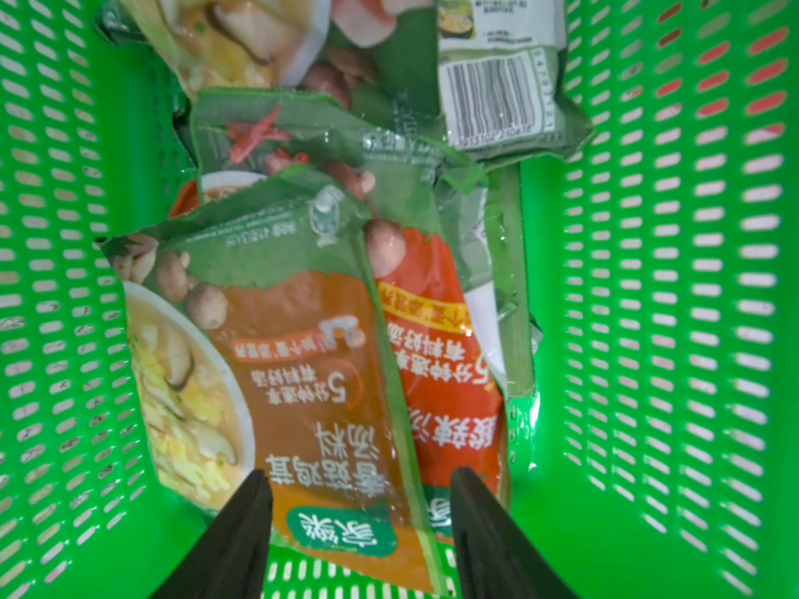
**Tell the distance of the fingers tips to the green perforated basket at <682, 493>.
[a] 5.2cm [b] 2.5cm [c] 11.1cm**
[c]

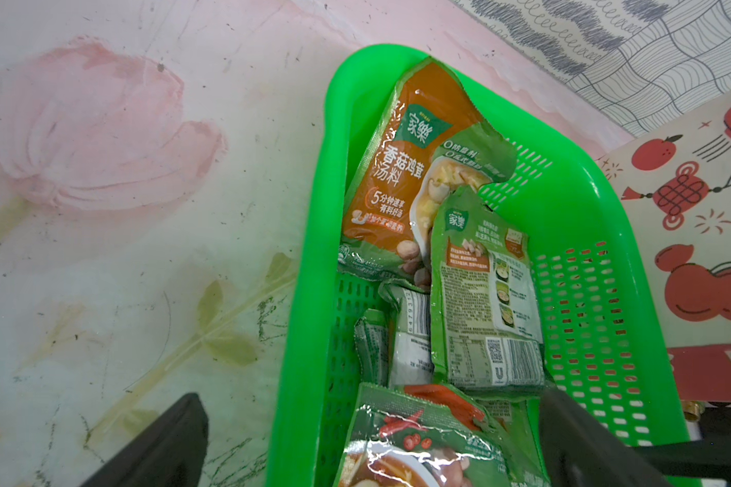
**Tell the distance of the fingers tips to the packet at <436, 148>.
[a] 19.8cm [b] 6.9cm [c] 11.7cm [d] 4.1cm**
[a]

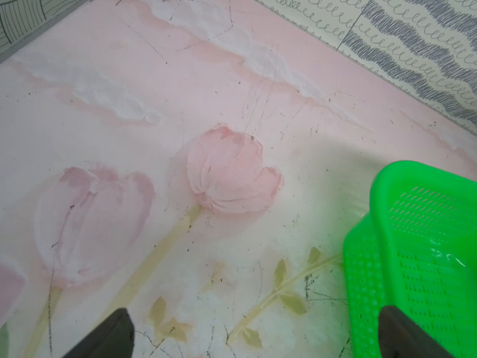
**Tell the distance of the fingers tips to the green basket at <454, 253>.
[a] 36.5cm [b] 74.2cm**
[a]

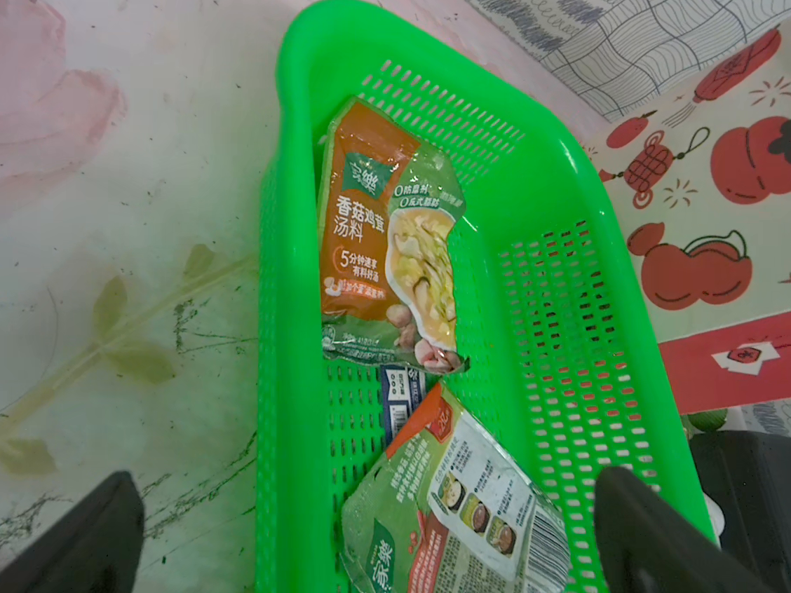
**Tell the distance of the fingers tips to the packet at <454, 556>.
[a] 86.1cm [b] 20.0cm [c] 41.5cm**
[b]

